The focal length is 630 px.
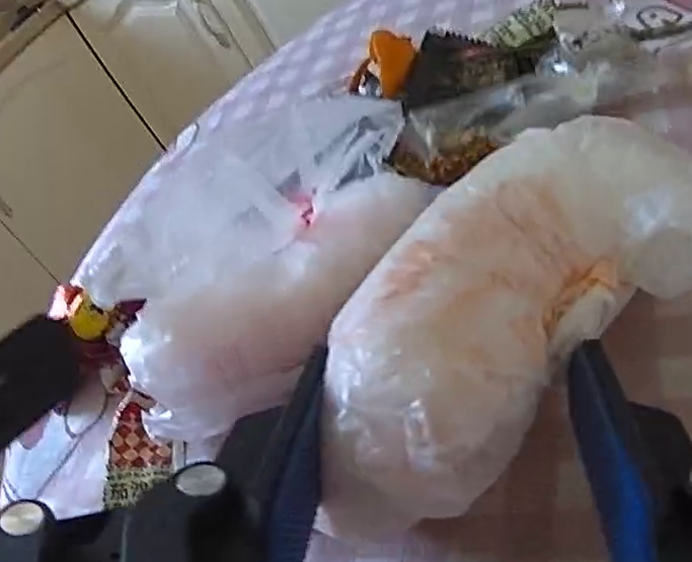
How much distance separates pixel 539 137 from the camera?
138 mm

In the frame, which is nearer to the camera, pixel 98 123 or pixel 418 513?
pixel 418 513

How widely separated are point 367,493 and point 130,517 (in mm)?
44

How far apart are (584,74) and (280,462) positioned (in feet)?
0.594

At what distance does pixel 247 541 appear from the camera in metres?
0.077

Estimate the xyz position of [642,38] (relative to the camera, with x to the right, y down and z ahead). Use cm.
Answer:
(11.8, -9.7, 21.8)

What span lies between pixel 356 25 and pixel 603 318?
299mm

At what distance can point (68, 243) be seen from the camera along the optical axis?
1.263m

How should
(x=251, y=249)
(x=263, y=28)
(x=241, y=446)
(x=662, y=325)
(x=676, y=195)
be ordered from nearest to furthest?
(x=241, y=446)
(x=676, y=195)
(x=662, y=325)
(x=251, y=249)
(x=263, y=28)

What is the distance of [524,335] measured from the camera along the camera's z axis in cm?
11.1

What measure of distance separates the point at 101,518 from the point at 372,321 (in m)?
0.059

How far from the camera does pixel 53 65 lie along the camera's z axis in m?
1.199

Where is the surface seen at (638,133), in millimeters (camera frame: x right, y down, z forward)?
(68, -34, 131)

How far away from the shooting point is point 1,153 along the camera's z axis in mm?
1116

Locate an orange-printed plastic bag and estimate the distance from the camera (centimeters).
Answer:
[506,275], 11.6 centimeters

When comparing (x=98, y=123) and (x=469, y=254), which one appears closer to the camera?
(x=469, y=254)

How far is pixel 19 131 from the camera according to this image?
3.768 ft

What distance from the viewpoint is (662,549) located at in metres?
0.066
